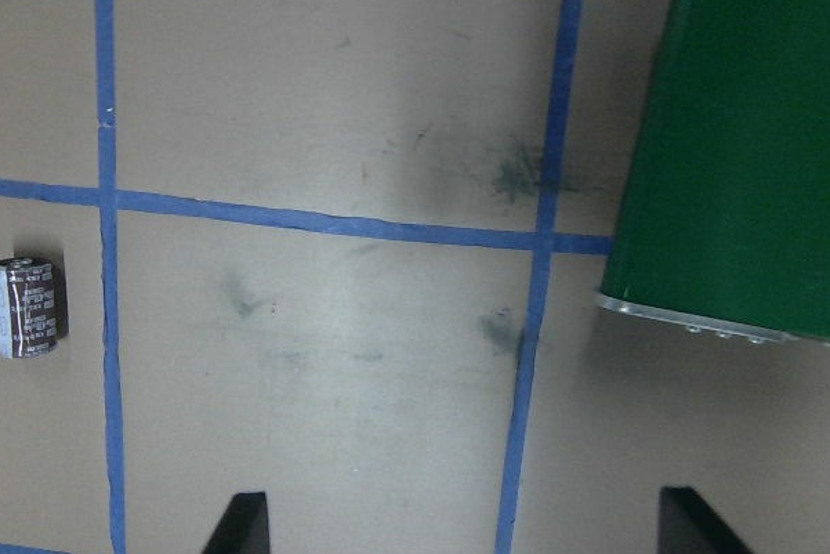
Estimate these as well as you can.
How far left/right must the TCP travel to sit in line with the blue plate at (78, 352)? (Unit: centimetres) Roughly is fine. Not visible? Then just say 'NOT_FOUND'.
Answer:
NOT_FOUND
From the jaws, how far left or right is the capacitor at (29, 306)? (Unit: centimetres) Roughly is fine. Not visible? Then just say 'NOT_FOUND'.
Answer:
Left 22 centimeters.
